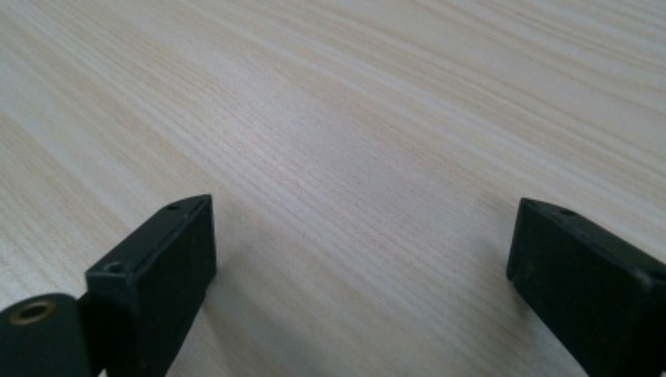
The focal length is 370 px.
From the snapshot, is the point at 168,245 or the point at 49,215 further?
the point at 49,215

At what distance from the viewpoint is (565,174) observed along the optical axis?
0.401 feet

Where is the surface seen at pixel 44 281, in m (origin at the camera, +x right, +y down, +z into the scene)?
(-0.082, 0.026, 0.102)

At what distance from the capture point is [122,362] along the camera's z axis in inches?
2.34

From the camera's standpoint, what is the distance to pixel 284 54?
0.146 meters

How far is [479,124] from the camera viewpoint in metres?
0.131

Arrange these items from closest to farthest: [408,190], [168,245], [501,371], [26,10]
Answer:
[168,245], [501,371], [408,190], [26,10]

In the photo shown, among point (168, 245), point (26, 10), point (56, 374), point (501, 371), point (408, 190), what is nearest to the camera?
point (56, 374)

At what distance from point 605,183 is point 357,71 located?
0.093 m

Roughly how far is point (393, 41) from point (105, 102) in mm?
113

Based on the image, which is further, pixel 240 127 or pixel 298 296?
pixel 240 127

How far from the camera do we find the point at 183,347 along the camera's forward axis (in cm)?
9.6

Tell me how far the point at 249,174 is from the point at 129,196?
0.126 ft

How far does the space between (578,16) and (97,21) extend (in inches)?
8.15

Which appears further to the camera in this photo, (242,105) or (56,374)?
(242,105)

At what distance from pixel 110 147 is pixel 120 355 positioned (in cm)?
8.7

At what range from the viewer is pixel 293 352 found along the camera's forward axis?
0.314ft

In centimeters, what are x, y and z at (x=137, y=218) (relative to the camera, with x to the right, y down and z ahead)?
(-6.0, 0.9, 11.2)

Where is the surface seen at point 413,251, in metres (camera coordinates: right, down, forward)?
(0.024, 0.018, 0.109)

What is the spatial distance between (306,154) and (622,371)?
9.4cm

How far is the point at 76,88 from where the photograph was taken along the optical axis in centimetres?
13.5

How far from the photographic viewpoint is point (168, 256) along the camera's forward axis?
66 mm

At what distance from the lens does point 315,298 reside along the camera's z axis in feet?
0.335
